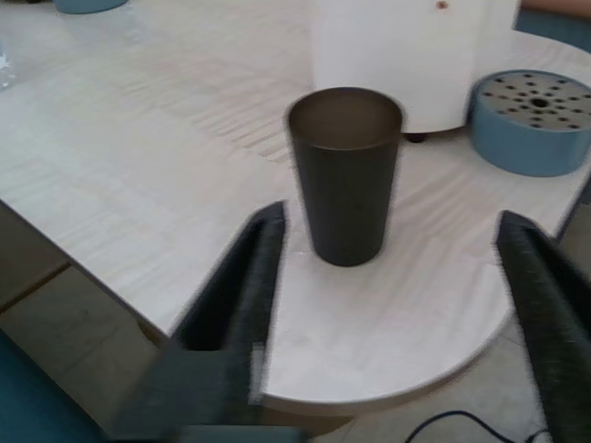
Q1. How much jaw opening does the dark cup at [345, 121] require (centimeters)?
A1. 7.0 cm

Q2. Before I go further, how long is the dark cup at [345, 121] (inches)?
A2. 5.4 in

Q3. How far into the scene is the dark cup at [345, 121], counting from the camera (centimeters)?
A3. 32.8 cm

